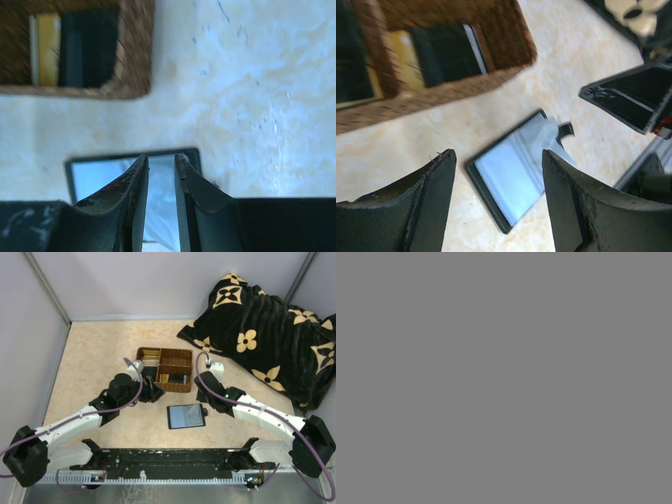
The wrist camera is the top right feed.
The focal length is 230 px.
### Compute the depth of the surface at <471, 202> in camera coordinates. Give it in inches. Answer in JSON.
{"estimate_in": 10.5}

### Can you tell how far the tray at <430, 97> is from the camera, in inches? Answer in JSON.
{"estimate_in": 7.7}

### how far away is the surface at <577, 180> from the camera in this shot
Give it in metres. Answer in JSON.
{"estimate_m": 0.093}

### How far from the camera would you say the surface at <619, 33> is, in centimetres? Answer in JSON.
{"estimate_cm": 54.2}

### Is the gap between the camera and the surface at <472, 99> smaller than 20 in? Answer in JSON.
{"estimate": true}

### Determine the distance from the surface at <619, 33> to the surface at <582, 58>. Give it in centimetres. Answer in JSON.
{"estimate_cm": 18.3}

